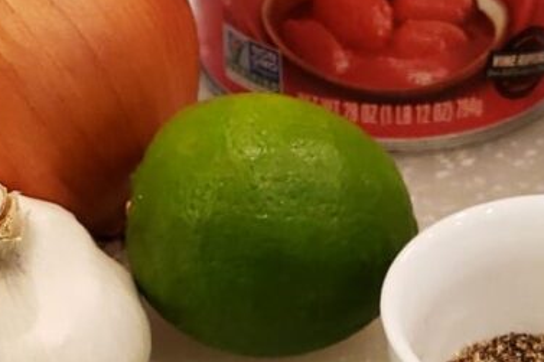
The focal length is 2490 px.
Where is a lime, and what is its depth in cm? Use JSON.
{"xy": [266, 222], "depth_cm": 53.1}
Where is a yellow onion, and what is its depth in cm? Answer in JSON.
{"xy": [0, 33], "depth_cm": 54.6}
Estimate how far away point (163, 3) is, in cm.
57.6
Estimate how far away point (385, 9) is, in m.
0.595
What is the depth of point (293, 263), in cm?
53.4
